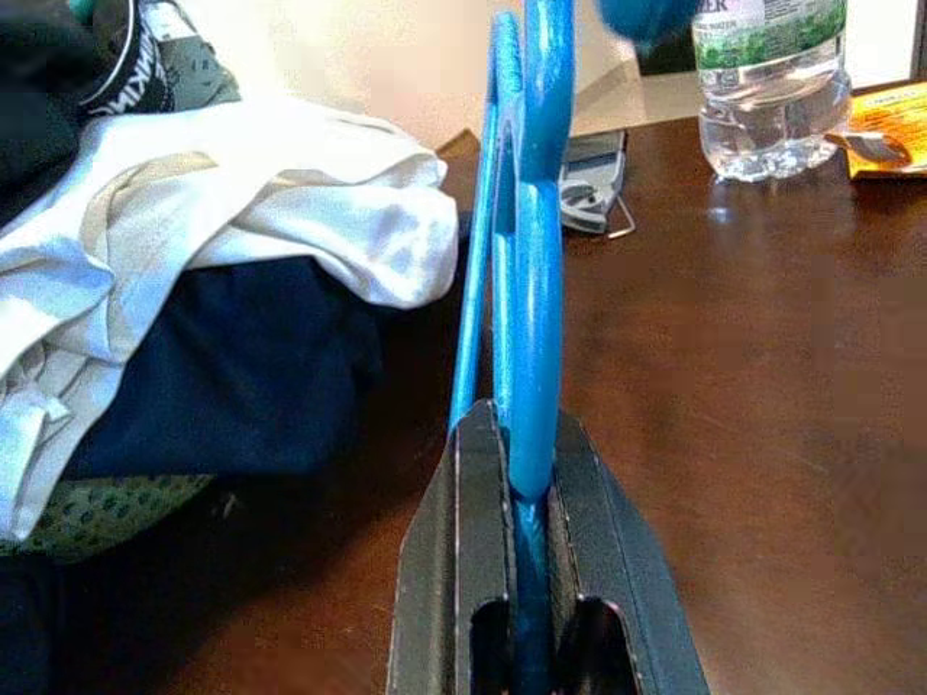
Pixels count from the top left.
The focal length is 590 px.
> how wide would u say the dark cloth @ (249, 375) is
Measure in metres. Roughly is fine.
approximately 0.10 metres
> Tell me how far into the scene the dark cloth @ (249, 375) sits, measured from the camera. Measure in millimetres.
approximately 228 millimetres
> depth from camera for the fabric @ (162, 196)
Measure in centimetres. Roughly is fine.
approximately 21 centimetres
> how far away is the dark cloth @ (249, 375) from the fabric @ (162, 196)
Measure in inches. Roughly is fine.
approximately 3 inches
